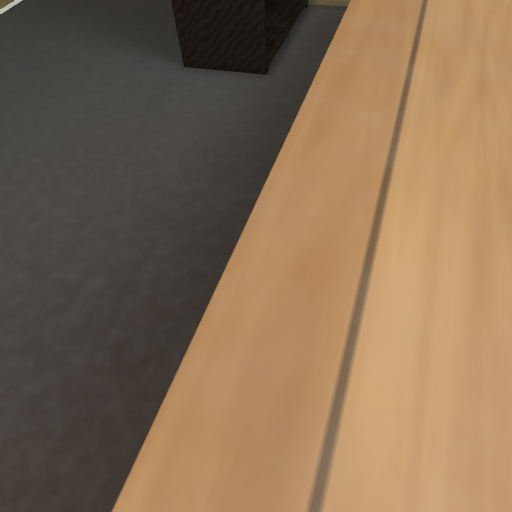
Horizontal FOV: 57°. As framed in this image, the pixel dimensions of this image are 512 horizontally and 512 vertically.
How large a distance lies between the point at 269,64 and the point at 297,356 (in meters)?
1.959

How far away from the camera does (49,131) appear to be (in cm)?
178.7

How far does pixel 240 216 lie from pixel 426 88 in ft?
3.531

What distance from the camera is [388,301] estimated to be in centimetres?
22.0

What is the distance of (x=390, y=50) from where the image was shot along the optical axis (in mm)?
383

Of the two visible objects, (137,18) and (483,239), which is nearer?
(483,239)

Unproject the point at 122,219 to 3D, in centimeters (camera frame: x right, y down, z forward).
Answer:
(-40.8, -11.2, 143.1)

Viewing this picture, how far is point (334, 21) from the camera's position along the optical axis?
7.413 feet

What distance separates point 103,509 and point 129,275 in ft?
1.905

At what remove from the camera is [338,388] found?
0.633 feet

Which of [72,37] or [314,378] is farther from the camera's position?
[72,37]

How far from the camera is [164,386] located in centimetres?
105.4

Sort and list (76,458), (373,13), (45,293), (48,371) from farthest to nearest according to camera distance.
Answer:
(45,293) > (48,371) > (76,458) > (373,13)

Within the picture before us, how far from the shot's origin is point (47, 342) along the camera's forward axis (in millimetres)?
1153

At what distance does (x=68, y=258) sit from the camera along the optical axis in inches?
52.66

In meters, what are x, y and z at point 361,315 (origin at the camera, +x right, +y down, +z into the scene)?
(0.049, 0.027, 0.216)

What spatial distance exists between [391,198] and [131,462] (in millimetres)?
881

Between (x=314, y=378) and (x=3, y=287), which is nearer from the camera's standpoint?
(x=314, y=378)

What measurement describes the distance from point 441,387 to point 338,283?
66mm

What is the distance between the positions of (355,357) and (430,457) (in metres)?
0.047

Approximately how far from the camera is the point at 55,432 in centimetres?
100.1

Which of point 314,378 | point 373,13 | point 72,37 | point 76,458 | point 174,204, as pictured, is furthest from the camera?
point 72,37

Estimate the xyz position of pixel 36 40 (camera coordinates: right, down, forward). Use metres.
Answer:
(-1.104, -1.084, 2.353)
